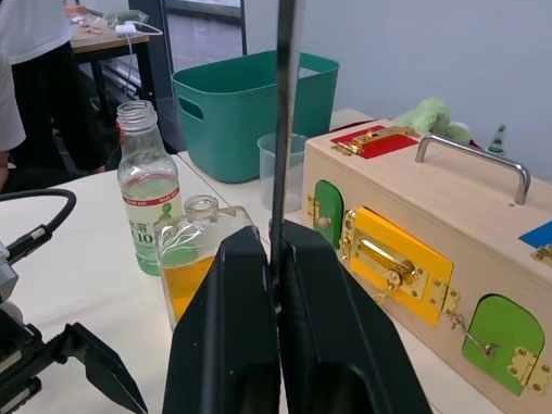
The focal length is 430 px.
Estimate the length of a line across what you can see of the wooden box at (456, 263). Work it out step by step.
Actual size ~ 16.2 cm
Edges: (404, 324), (530, 178)
Apparent size = sqrt((530 - 404)**2 + (324 - 178)**2) = 193 px
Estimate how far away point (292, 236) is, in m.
0.08
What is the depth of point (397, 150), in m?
0.44
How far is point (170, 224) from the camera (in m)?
0.38
